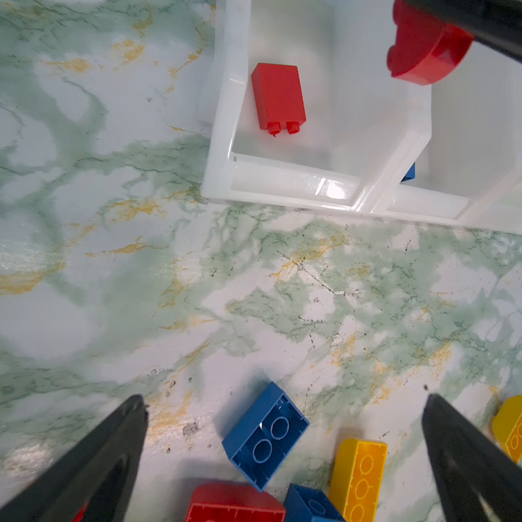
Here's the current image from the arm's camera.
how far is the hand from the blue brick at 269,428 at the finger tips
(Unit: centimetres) 11.2 centimetres.
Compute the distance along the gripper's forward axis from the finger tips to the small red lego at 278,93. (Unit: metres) 0.167 metres.
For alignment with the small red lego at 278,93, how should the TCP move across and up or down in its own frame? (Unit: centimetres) Left: 0.1 centimetres and up: 8.3 centimetres.
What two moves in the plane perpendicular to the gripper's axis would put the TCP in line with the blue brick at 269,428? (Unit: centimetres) Left: 0.7 centimetres and down: 9.7 centimetres.
